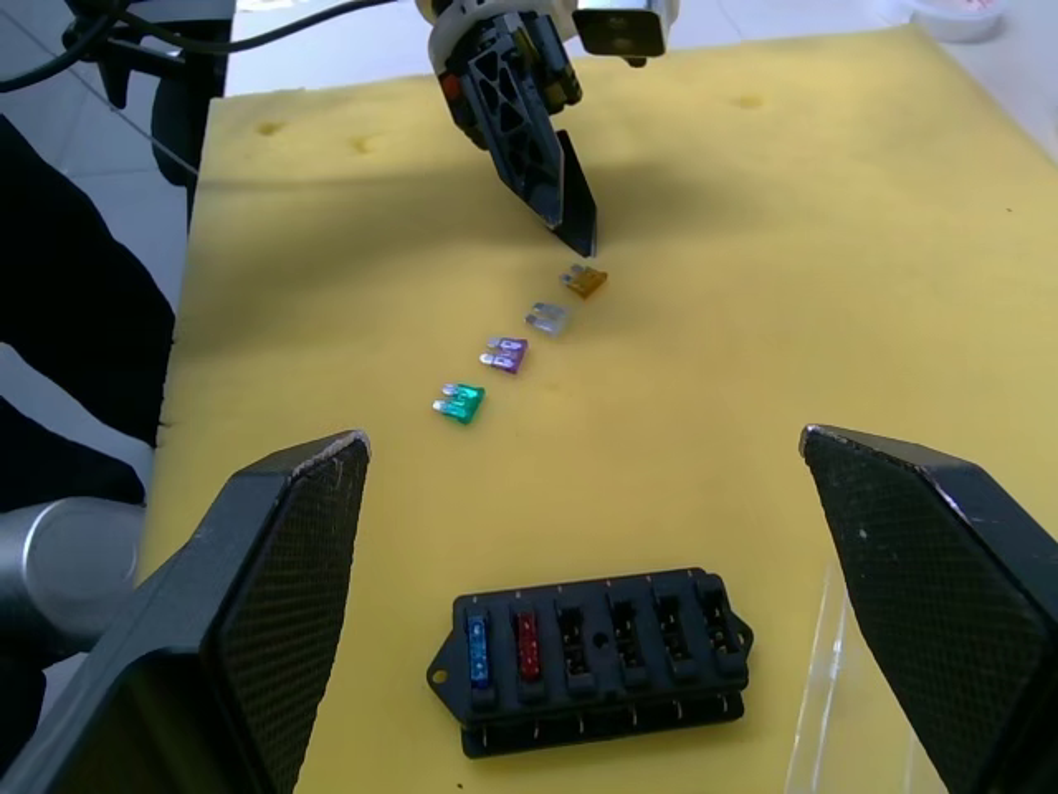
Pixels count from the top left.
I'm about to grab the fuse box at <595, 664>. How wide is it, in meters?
0.047 meters, roughly.
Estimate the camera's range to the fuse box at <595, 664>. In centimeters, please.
Roughly 19.5 centimeters from the viewpoint.
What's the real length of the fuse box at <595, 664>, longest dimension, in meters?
It measures roughly 0.109 meters.
